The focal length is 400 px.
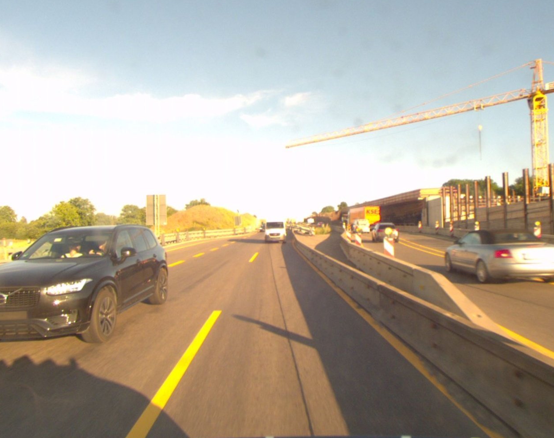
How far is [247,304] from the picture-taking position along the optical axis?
355 inches

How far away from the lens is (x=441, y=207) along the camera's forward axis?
5485 centimetres

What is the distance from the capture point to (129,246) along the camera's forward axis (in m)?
7.56

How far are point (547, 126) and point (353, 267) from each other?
78.0 metres

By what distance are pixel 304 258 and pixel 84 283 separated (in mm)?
16097

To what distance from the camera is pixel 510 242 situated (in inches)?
362

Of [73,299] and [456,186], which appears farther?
[456,186]

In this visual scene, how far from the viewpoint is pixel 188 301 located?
31.9ft

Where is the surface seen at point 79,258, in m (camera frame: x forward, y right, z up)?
(7.63, -3.80, -0.77)

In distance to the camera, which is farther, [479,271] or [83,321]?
[479,271]

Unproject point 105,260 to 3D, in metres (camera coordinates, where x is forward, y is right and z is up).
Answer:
(7.36, -3.18, -0.77)

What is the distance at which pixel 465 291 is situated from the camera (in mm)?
9964

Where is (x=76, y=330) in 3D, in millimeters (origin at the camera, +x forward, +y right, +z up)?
(5191, -2642, -1465)

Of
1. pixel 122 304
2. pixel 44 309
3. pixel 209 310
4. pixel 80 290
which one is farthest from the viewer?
pixel 209 310

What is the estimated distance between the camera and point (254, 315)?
7902mm

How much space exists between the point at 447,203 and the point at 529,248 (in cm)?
4869

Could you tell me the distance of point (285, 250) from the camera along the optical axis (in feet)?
92.9

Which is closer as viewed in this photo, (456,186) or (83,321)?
(83,321)

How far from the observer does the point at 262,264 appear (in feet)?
61.3

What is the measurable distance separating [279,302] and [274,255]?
1461 centimetres

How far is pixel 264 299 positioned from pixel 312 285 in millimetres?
2614

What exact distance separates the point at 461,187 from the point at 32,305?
164 feet

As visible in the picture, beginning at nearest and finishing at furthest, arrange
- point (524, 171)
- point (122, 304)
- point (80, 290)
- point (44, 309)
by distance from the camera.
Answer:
point (44, 309) < point (80, 290) < point (122, 304) < point (524, 171)
